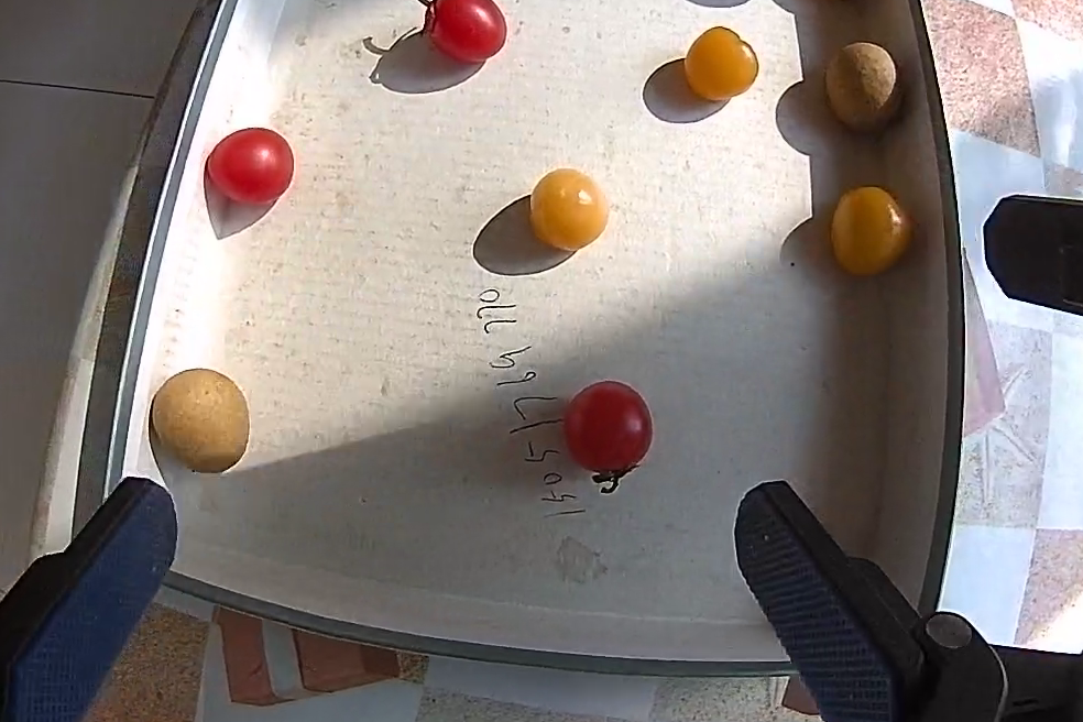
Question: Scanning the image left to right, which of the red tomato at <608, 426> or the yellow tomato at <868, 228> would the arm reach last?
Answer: the yellow tomato

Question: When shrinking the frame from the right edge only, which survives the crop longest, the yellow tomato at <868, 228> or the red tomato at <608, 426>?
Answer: the red tomato

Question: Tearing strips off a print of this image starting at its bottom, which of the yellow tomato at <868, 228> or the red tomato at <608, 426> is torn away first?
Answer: the red tomato

